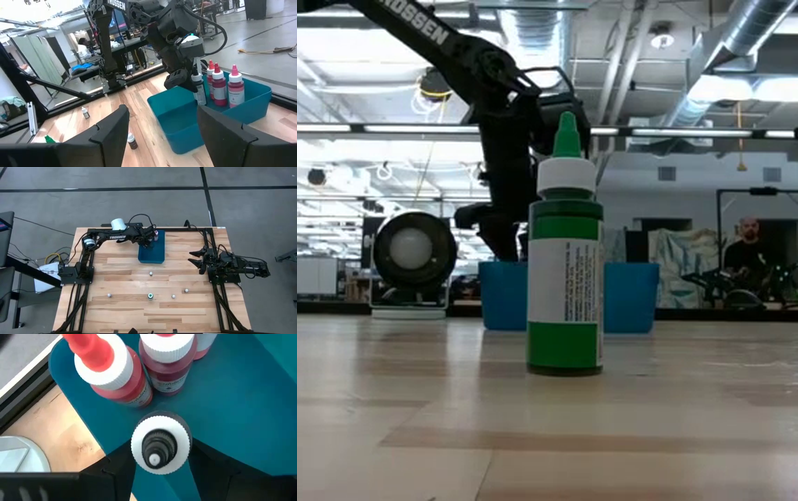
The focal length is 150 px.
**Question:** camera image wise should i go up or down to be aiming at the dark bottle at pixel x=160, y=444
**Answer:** Up.

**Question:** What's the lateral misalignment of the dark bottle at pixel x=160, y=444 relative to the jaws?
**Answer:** Left by 6 mm.

